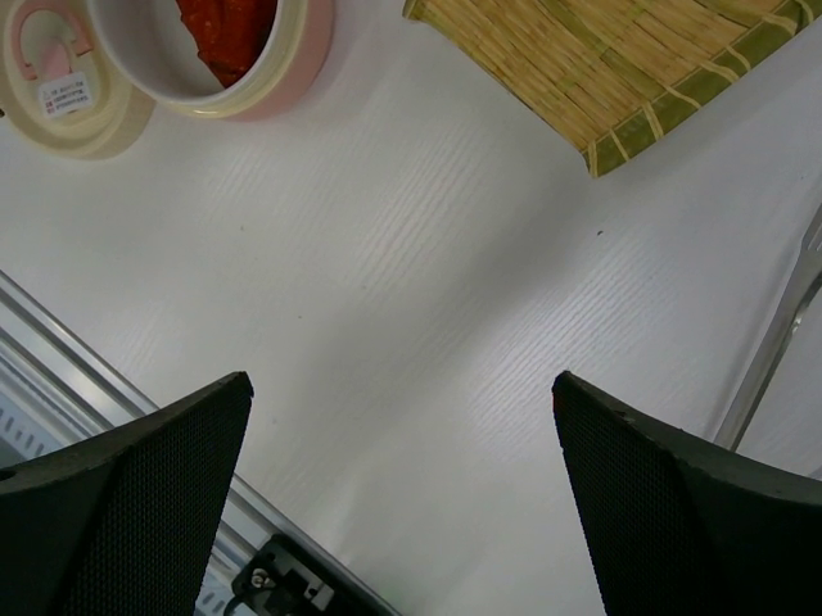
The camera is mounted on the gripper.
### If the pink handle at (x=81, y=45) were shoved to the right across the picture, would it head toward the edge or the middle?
The middle.

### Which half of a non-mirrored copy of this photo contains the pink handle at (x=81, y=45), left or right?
Left.

